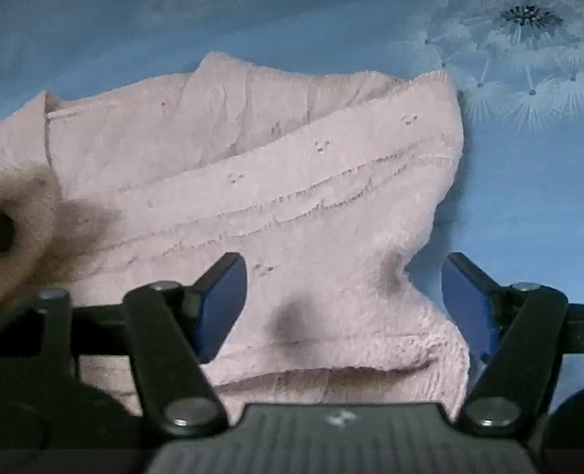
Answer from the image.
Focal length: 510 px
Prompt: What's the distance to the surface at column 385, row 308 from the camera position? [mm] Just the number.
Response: 188

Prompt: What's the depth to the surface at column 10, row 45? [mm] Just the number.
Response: 600

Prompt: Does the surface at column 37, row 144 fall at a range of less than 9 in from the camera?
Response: No.

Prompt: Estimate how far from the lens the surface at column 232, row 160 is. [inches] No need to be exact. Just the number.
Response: 11

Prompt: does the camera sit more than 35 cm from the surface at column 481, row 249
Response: No.

